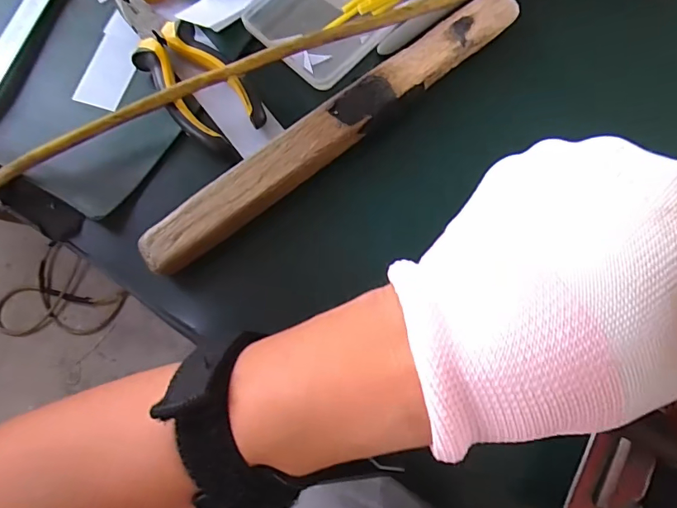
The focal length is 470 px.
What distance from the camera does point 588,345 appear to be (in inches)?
4.83

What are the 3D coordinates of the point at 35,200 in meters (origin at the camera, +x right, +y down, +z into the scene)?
(-0.194, -0.035, 0.304)

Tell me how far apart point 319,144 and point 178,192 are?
9.7 centimetres

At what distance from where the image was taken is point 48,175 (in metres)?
0.29

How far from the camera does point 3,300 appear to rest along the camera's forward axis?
1078 mm

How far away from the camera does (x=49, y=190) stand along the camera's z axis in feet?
0.95

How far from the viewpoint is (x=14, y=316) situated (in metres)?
1.07

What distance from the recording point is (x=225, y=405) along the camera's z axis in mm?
158

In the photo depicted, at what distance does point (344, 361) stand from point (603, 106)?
0.916ft

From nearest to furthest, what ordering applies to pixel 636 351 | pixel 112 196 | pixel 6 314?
pixel 636 351
pixel 112 196
pixel 6 314

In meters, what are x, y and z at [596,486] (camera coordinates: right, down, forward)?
(0.121, 0.109, 0.218)

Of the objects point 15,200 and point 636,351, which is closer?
point 636,351

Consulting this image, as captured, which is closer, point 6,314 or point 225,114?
point 225,114

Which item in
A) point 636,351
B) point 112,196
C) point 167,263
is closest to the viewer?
point 636,351

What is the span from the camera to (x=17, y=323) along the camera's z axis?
1066 millimetres

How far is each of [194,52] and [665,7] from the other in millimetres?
325

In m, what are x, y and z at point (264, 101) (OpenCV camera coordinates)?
(-0.047, -0.098, 0.298)

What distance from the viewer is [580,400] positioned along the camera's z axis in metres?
0.13

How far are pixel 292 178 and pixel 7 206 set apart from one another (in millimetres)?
187

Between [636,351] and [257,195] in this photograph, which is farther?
[257,195]

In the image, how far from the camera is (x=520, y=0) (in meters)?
0.31

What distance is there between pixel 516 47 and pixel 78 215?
306 millimetres

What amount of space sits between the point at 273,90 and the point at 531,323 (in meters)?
0.23
